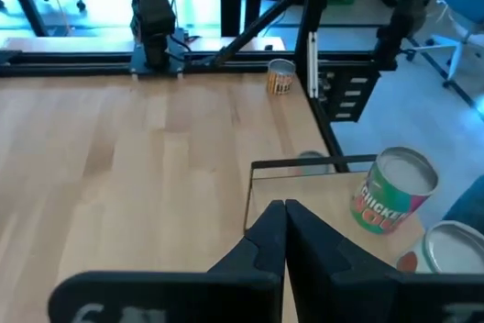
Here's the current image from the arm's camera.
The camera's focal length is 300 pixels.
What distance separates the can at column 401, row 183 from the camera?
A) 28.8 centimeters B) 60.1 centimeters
A

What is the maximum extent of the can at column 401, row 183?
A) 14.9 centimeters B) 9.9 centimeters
B

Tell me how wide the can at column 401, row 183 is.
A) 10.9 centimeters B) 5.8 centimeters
B

